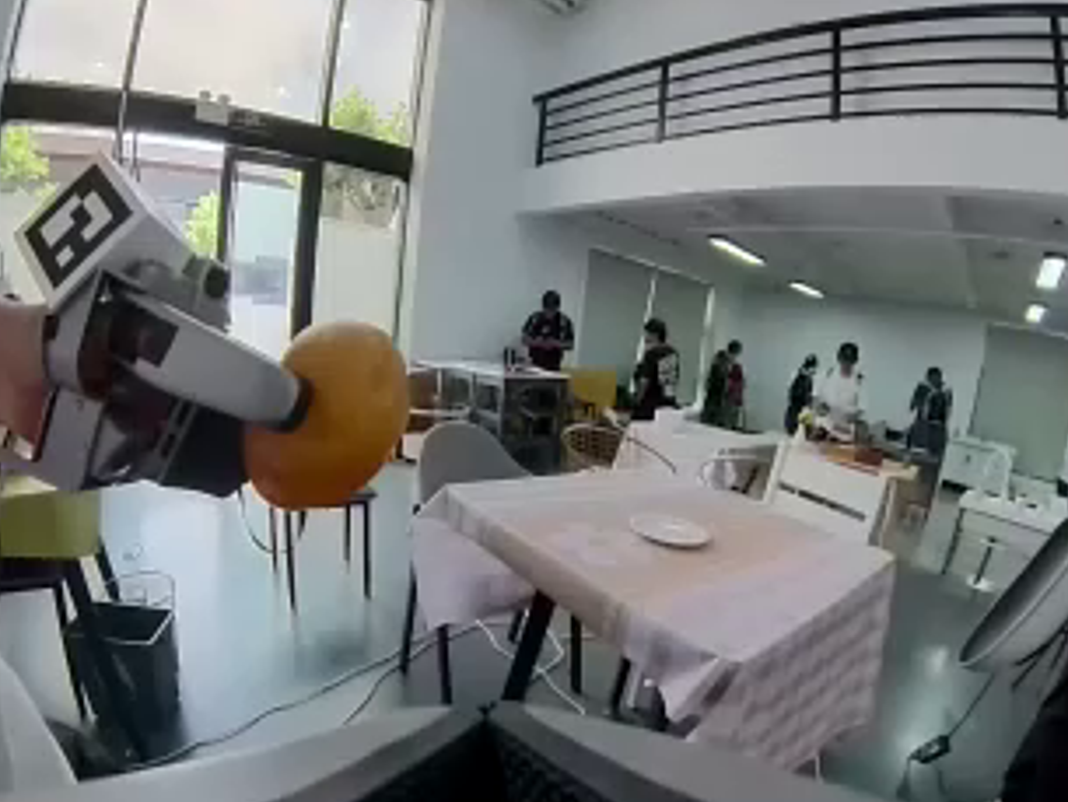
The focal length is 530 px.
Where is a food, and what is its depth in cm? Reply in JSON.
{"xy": [327, 415], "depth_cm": 21.3}
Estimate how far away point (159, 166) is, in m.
3.506
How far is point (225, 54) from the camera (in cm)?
342.8
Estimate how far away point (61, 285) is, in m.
0.191
